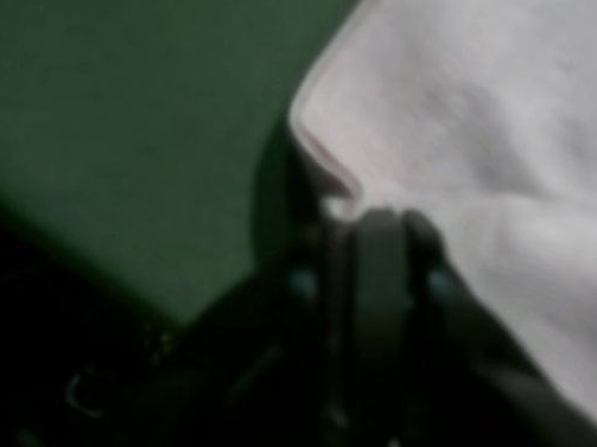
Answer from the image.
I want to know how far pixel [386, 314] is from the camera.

That's 0.097m.

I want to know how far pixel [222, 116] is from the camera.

That's 0.124m.

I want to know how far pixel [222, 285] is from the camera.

That's 0.118m.

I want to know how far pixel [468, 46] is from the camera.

That's 0.129m.

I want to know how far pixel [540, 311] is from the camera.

That's 0.119m.

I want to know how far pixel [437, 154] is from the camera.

That's 0.126m.

